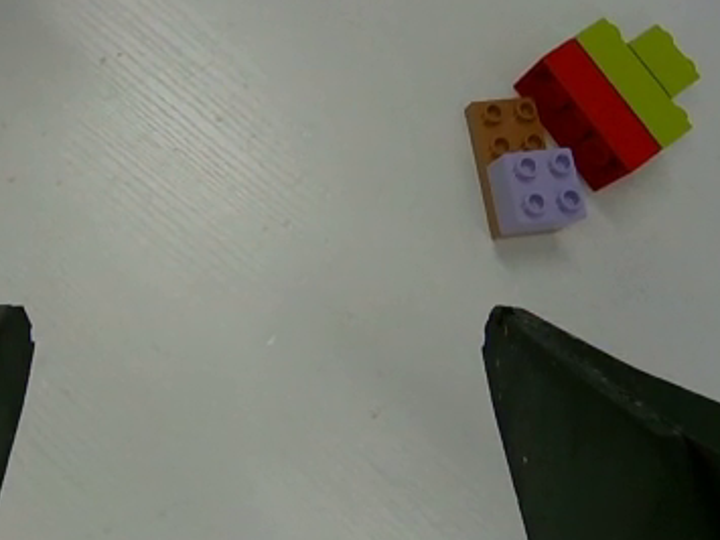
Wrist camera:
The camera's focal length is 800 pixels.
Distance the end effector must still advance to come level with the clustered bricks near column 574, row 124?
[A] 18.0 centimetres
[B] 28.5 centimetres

A

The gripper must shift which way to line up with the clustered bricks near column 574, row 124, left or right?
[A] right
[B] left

A

